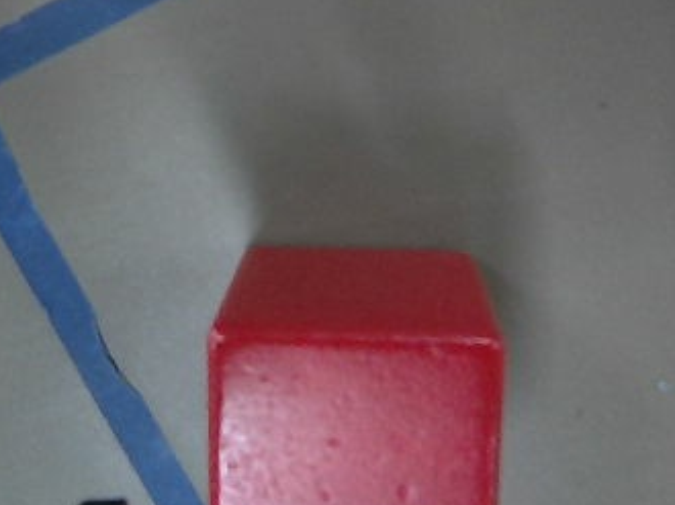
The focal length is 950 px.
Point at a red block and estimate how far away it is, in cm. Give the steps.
Location: (354, 360)
Edges: (211, 415), (499, 425)
Size in the image = √((499 − 211)² + (425 − 415)²) = 288 px
Actual size ≈ 4.9 cm
Depth = focal length × actual size / size in the image = 950 × 4.9 / 288 = 16.2 cm
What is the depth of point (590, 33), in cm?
19.3
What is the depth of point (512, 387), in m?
0.209
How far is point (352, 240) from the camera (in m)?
0.203
